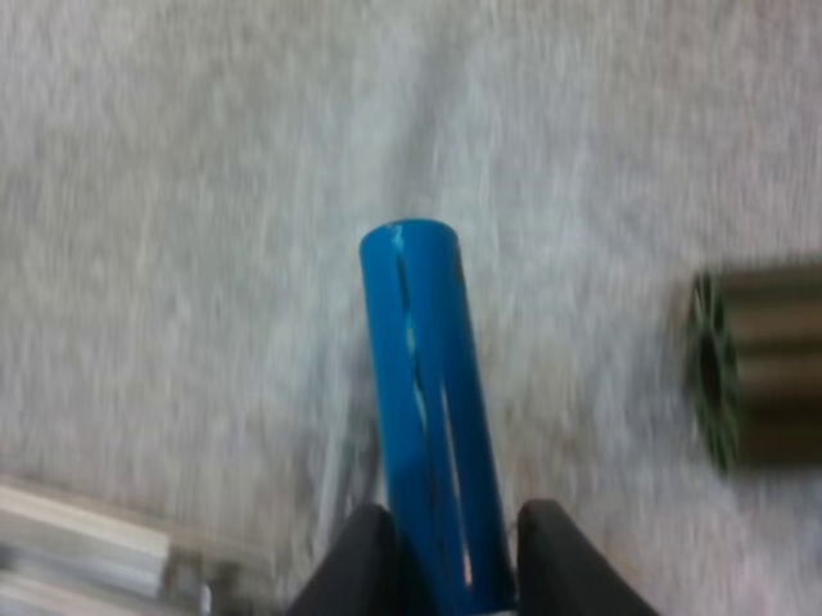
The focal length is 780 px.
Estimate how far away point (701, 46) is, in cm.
17.6
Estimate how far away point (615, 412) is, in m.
0.16
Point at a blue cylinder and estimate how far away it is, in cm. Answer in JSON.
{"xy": [438, 458], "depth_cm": 10.4}
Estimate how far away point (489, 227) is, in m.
0.17
